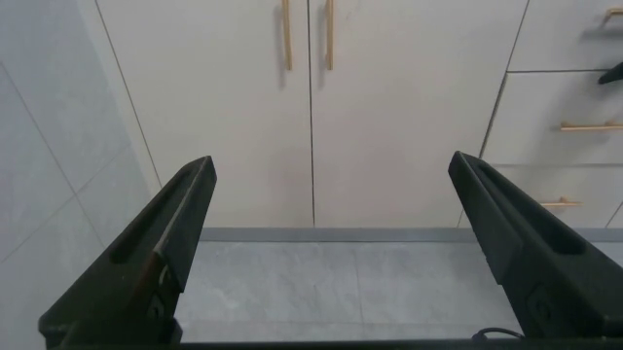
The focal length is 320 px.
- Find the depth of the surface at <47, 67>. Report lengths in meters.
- roughly 0.537 meters
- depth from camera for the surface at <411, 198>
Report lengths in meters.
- roughly 0.866 meters
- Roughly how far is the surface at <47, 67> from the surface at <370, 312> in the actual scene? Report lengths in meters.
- roughly 0.884 meters
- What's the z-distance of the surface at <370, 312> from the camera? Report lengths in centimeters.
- roughly 84.3 centimeters
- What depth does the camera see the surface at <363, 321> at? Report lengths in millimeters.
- roughly 825 millimeters
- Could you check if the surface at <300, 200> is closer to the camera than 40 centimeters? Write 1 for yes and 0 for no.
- 0
